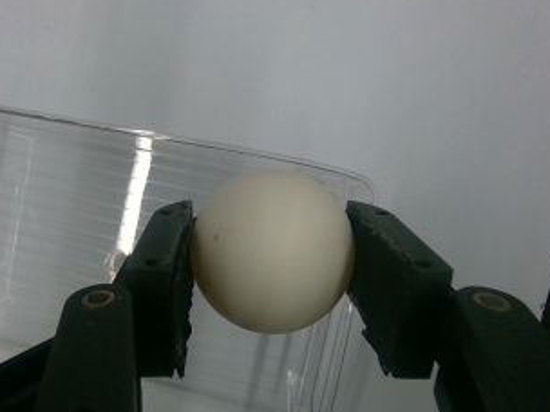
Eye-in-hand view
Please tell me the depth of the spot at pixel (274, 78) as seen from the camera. About 240 millimeters
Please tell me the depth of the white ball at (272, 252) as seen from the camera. About 71 millimeters
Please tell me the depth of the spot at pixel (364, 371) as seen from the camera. About 248 millimeters
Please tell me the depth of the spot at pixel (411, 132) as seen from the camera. About 241 millimeters
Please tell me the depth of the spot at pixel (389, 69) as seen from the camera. About 239 millimeters
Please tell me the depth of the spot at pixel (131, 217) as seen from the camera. About 245 millimeters
